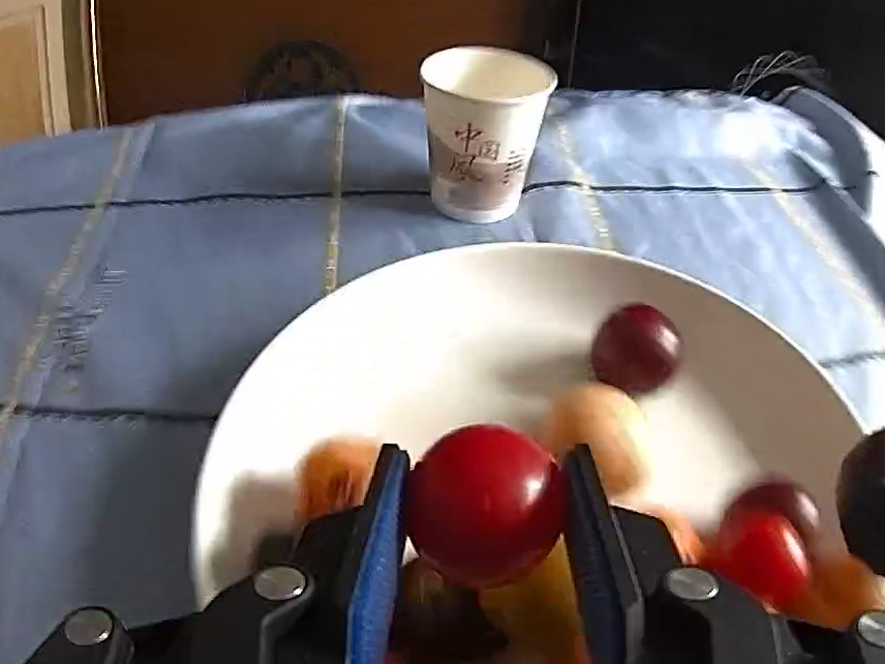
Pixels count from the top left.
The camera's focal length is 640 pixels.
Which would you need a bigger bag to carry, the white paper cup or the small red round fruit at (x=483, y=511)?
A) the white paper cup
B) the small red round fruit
A) the white paper cup
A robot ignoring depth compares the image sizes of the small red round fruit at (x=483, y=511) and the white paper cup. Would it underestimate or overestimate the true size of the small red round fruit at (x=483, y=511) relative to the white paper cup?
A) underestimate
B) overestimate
B) overestimate
